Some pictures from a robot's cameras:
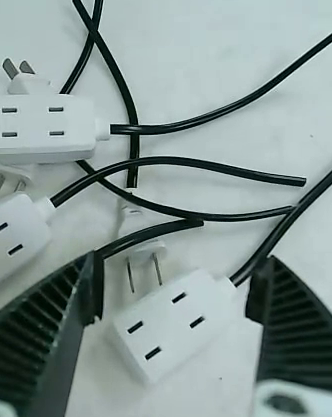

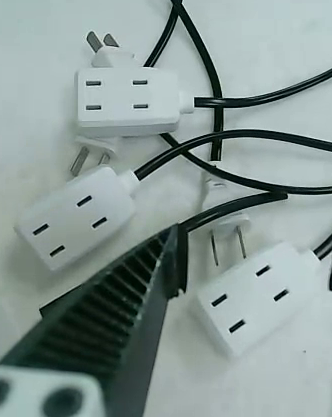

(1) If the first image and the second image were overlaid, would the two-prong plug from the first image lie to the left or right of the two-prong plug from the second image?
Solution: left
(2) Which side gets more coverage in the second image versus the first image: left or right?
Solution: left
